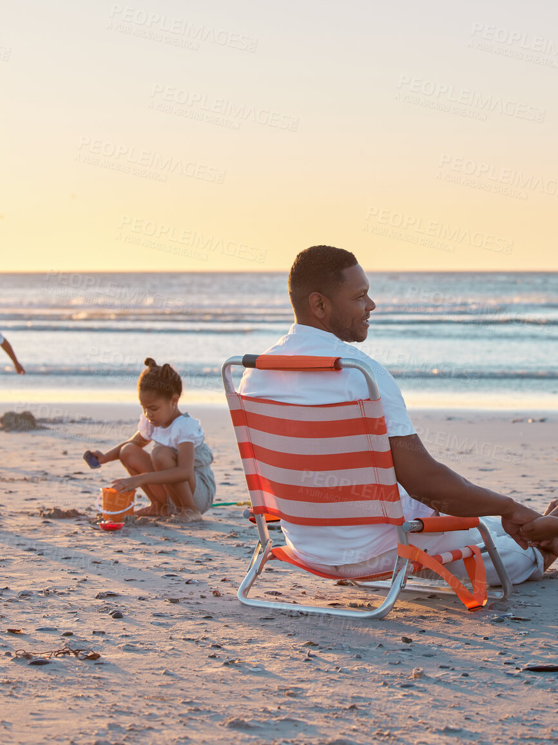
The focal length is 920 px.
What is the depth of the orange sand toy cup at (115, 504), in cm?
553.5
